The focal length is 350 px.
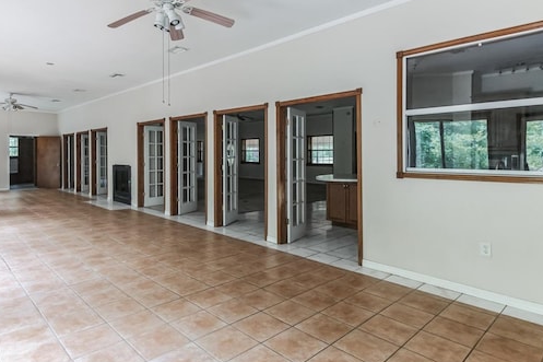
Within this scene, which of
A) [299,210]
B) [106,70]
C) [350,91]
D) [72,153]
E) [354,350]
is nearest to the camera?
[354,350]

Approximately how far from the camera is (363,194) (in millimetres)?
4349

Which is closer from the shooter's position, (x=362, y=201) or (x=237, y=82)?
(x=362, y=201)

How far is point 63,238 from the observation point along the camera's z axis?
5.51 meters

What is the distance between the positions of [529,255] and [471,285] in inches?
23.3

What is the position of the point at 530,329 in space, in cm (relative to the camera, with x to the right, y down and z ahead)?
(204, 117, 295)

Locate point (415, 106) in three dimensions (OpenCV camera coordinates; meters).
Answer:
(1.58, -0.83, 3.89)

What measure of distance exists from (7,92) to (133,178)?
14.4ft

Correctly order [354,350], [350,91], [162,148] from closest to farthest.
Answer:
[354,350]
[350,91]
[162,148]

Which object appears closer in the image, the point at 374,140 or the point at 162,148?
the point at 374,140

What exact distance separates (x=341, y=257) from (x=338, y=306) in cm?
154

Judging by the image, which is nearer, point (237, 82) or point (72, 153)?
point (237, 82)

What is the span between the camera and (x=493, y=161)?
347 cm

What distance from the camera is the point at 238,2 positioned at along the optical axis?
3837 mm

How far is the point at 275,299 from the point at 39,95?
9.96 m

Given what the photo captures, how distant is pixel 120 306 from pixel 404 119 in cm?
350

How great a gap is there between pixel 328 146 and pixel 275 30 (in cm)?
903

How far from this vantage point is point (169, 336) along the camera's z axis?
2667 millimetres

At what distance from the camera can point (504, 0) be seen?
3.26m

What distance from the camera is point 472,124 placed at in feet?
11.7

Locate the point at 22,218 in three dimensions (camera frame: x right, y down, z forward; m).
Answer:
(-5.39, 0.80, 7.18)

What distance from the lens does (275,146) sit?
5.33m

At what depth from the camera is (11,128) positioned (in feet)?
40.2
